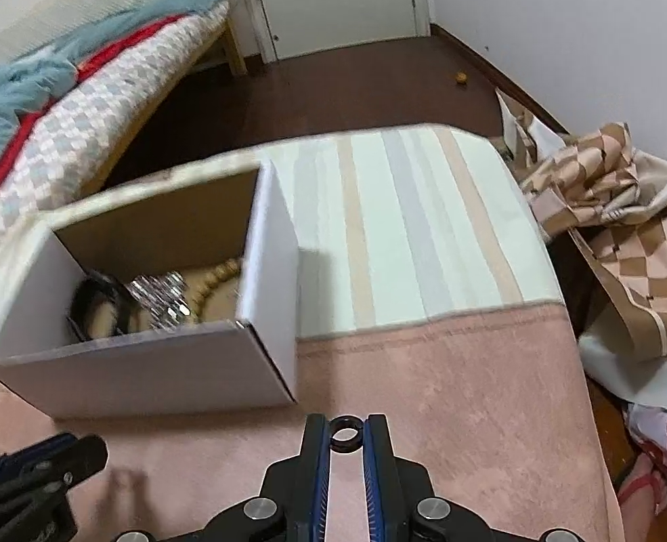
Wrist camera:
Q: How far does the box seen at (159, 375) lie from the point of view of this shot?
1. 18.1 cm 2. 29.3 cm
A: 1.
Q: From the camera, how far is the striped cover seen at (416, 226)?
1. 15.8 cm 2. 27.7 cm 3. 48.7 cm
A: 2.
Q: How long would a straight line from the striped cover seen at (416, 226) to the box seen at (159, 375) be?
1. 18.6 cm 2. 44.2 cm 3. 28.7 cm
A: 1.
Q: What depth would a depth sensor at the camera report for the surface at (151, 7)?
1. 139.2 cm 2. 32.7 cm 3. 287.2 cm 4. 67.4 cm
A: 1.
Q: Is the surface at (168, 295) less than 20 cm from the camera?
1. Yes 2. No
A: 2.
Q: How far from the camera would you say the surface at (299, 393) is?
1. 3.0 cm 2. 5.8 cm 3. 11.0 cm 4. 20.8 cm
A: 4.
Q: How far do you reckon the surface at (152, 3) is from the surface at (299, 393)?
1. 317.8 cm 2. 193.1 cm
A: 2.
